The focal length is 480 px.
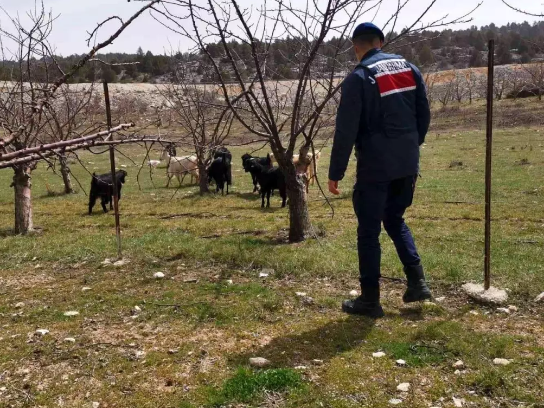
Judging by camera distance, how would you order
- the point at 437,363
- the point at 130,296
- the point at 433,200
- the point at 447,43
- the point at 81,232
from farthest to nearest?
the point at 447,43, the point at 433,200, the point at 81,232, the point at 130,296, the point at 437,363

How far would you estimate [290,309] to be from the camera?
447cm

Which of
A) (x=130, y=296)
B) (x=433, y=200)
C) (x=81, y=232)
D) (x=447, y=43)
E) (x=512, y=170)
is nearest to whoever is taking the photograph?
(x=130, y=296)

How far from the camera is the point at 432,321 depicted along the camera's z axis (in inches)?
158

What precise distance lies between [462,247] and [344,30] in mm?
3193

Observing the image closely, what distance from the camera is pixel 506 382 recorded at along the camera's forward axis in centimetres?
302

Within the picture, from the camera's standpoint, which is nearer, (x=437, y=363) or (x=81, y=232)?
(x=437, y=363)

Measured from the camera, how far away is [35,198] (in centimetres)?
1403

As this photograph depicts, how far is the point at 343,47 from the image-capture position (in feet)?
24.5

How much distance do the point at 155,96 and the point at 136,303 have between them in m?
46.9

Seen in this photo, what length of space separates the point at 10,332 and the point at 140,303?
1169 mm

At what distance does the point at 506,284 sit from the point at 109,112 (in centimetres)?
483

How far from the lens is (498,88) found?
4375 centimetres

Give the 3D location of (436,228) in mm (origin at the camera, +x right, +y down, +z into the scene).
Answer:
(2605, 393, 7542)

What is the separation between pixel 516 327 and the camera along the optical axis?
384 centimetres

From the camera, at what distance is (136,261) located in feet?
20.6

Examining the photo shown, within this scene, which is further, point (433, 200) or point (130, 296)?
point (433, 200)

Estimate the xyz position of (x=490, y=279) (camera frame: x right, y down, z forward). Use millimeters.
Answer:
(2216, 769, 4851)

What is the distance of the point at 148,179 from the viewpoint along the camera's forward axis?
17.9 m

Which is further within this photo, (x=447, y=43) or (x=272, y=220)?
(x=447, y=43)

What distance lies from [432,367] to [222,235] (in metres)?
4.78

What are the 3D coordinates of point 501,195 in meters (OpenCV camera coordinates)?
(5.22, -0.19, 10.85)

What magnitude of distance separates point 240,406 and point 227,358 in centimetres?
62
